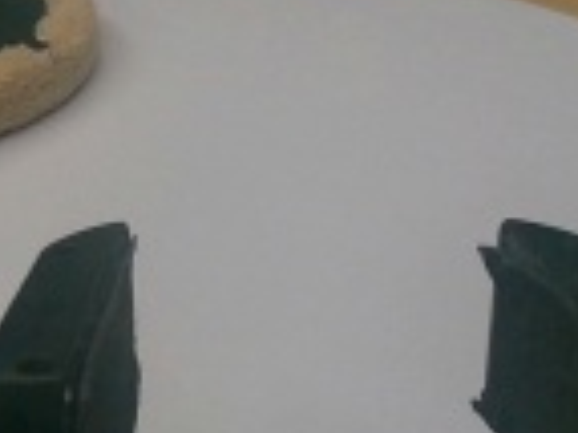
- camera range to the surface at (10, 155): 347 millimeters
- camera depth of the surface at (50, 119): 367 millimeters
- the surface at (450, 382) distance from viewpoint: 266 millimeters
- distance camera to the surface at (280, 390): 262 millimeters
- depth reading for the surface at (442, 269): 304 millimeters
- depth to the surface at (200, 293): 291 millimeters
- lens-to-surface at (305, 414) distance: 256 millimeters
